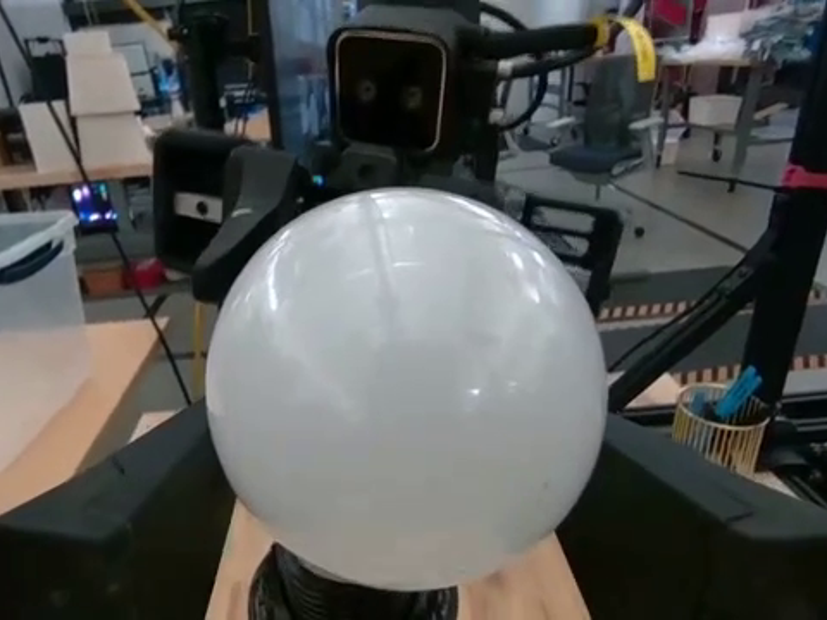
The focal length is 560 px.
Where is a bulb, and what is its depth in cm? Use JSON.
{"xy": [407, 367], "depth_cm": 7.0}
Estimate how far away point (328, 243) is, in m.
0.079
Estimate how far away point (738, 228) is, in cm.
353.8
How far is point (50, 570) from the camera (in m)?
0.044
